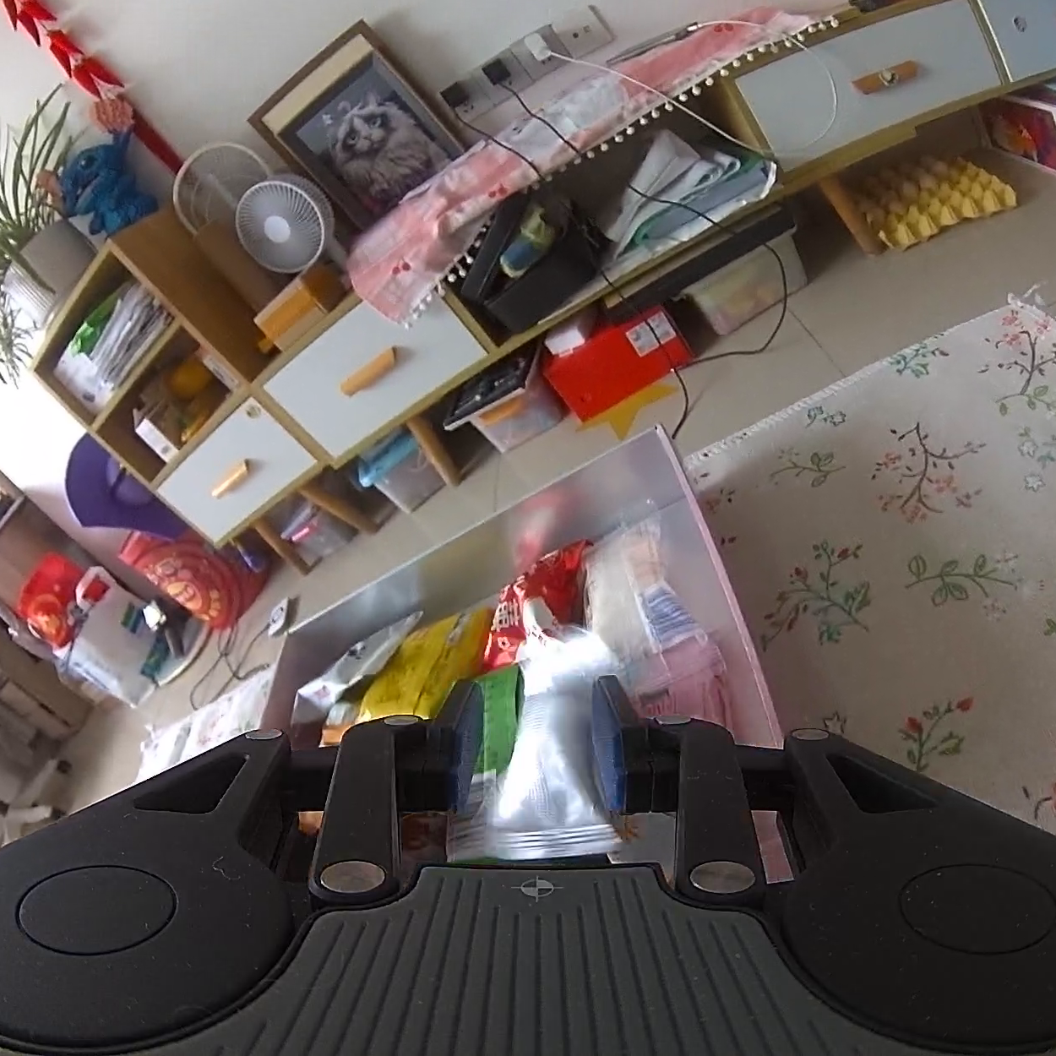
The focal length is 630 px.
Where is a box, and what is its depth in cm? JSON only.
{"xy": [629, 356], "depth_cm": 96.1}
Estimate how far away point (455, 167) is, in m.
0.852
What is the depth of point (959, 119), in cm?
82.5
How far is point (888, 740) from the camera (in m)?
0.170
